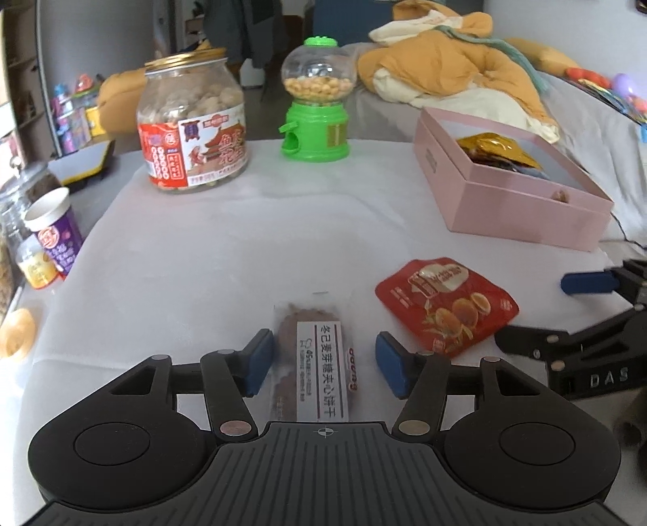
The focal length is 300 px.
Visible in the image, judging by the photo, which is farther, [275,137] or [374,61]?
[275,137]

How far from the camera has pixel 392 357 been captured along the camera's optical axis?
4.43 inches

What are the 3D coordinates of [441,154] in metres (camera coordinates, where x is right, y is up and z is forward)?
(0.116, 0.112, 0.270)

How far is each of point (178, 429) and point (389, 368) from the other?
8.4 centimetres

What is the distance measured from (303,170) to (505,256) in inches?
8.79

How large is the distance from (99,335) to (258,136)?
1887 mm

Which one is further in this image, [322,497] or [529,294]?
[529,294]

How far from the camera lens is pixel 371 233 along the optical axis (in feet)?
0.79

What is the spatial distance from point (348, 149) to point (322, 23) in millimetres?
1253

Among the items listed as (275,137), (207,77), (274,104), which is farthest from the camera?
(274,104)

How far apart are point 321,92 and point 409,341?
27.0cm

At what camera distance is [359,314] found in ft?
0.60

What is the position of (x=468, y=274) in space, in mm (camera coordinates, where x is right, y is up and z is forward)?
(99, -5, 192)

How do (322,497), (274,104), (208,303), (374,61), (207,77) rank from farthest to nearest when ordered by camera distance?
1. (274,104)
2. (374,61)
3. (207,77)
4. (208,303)
5. (322,497)

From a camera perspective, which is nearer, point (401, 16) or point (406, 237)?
point (406, 237)

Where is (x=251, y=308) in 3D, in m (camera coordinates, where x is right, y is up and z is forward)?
(-0.044, -0.025, 0.181)

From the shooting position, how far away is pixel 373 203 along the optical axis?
0.28 meters

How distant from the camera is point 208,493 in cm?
3.9

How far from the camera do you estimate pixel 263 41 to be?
3.348 ft

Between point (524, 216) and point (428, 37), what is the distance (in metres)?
0.97

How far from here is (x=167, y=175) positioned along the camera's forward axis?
10.44 inches

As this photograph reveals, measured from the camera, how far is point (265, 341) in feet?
0.42

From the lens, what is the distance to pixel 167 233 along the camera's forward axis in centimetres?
23.2
